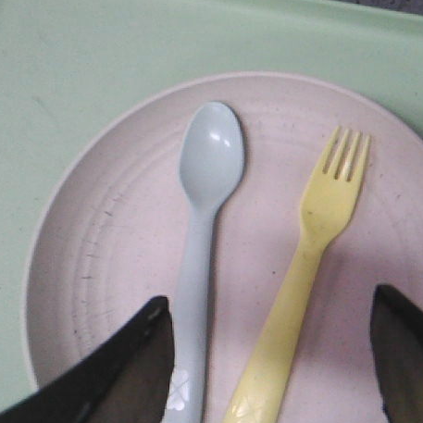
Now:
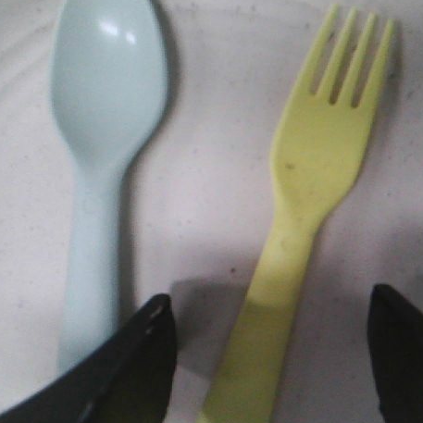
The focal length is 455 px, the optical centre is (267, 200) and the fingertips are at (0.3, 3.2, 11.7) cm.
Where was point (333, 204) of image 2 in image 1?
[335, 235]
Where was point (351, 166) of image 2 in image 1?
[346, 214]
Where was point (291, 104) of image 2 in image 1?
[312, 178]
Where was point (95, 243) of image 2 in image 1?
[198, 251]
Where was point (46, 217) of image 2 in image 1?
[169, 236]
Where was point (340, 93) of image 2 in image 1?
[340, 173]
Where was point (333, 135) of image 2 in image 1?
[335, 196]
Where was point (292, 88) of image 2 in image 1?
[313, 169]
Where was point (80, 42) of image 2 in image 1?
[197, 141]
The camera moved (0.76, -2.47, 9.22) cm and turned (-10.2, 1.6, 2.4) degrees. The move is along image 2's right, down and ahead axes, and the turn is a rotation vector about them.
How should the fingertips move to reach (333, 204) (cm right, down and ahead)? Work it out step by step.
Same point in image 1: (335, 235)
Lens distortion: small
Without the rotation = (335, 235) rotated by (10.2, -1.6, -2.4) degrees = (322, 151)
Parallax in y = 151 - 204 = -53 px
Pixels from centre = 151 - 200 = -49 px
Depth = (focal length · move down - pixels from centre · move ahead) / parallax = (455 · (-2.47) - (-49) · 9.22) / (-53) = (-1123.85 - (-451.78)) / (-53) = -672.07 / (-53) = 12.7 cm
Right of the camera = (x - centre x) · depth / focal length = (333 - 267) · 12.7 / 455 = 1.8 cm
Down from the camera = (y - centre y) · depth / focal length = (204 - 200) · 12.7 / 455 = 0.1 cm
From the fingertips = (right, down, depth) - fingertips = (1.8, 0.1, 12.7) - (0.3, 3.2, 11.7) = (1.5, -3.1, 1.0) cm
Is that point where the fingertips would close? no
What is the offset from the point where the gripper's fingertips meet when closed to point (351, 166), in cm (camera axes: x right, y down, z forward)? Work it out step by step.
Same point in image 1: (346, 214)
Lens distortion: small
Without the rotation = (346, 214) rotated by (10.2, -1.6, -2.4) degrees = (333, 130)
Parallax in y = 130 - 166 = -36 px
Pixels from centre = 130 - 200 = -70 px
Depth = (focal length · move down - pixels from centre · move ahead) / parallax = (455 · (-2.47) - (-70) · 9.22) / (-36) = (-1123.85 - (-645.4)) / (-36) = -478.45 / (-36) = 13.3 cm
Right of the camera = (x - centre x) · depth / focal length = (351 - 267) · 13.3 / 455 = 2.5 cm
Down from the camera = (y - centre y) · depth / focal length = (166 - 200) · 13.3 / 455 = -1.0 cm
From the fingertips = (right, down, depth) - fingertips = (2.5, -1.0, 13.3) - (0.3, 3.2, 11.7) = (2.2, -4.2, 1.6) cm
Is that point where the fingertips would close? no
